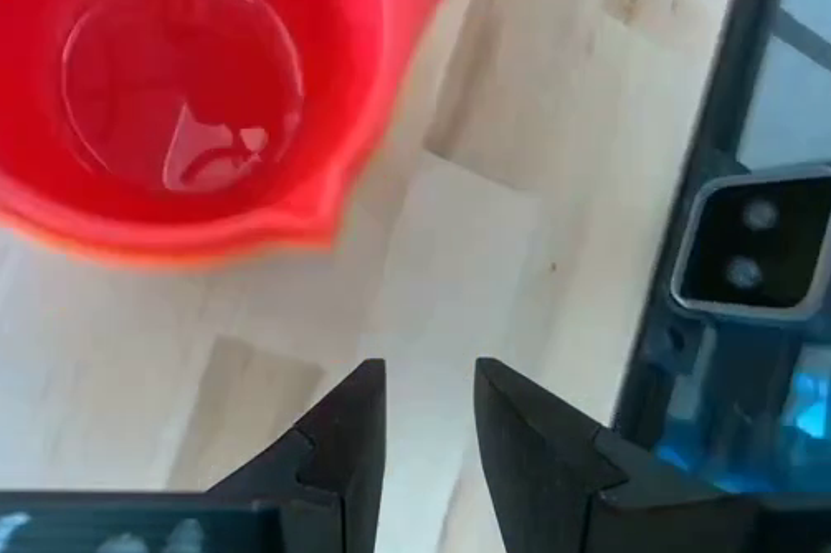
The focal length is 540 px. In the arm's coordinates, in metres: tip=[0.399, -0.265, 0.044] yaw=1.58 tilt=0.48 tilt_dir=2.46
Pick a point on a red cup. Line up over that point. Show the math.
Red cup: at (149, 122)
Where the gripper would land: (368, 360)
Error right in the image ≈ -0.059 m
Error up in the image ≈ 0.062 m
Image right, in the arm's axes = (cos(yaw), sin(yaw)) = (cos(1.58), sin(1.58)) = (-0.009, 1.000)
Image up, in the arm's axes = (-sin(yaw), cos(yaw)) = (-1.000, -0.009)
Move = error right * image right + error up * image up = -0.059 * (-0.009, 1.000) + 0.062 * (-1.000, -0.009) = (-0.061, -0.060) m
Target = tip + move = (0.399, -0.265) + (-0.061, -0.060) = (0.338, -0.325) m
Distance to move = sqrt((-0.061)^2 + (-0.060)^2) = 0.086 m
Lined up to begin with (within 0.02 m)? 0.086 >= 0.02, so no
